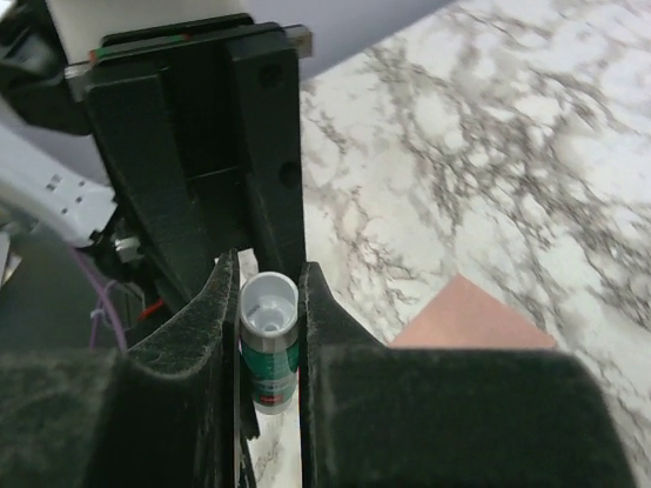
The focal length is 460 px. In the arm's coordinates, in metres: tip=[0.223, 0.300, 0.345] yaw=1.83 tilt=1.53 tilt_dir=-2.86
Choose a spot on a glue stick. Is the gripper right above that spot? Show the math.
Glue stick: at (268, 296)
Spot straight below the gripper: (427, 450)
Offset right in the picture ≈ 0.004 m
Offset up in the picture ≈ -0.019 m (as if seen from straight overhead; perspective puts the point's pixel above the landing spot)
Picture right, in the arm's axes = (cos(yaw), sin(yaw)) = (cos(1.83), sin(1.83)) = (-0.256, 0.967)
Picture up, in the arm's axes = (-sin(yaw), cos(yaw)) = (-0.967, -0.256)
Move = offset right × picture right + offset up × picture up = 0.004 × (-0.256, 0.967) + (-0.019) × (-0.967, -0.256) = (0.017, 0.009) m
Target = tip + move = (0.223, 0.300) + (0.017, 0.009) = (0.240, 0.309) m
Distance to move = √(0.017² + 0.009²) = 0.019 m
Lined up (within 0.02 m)? 0.019 < 0.02, so yes
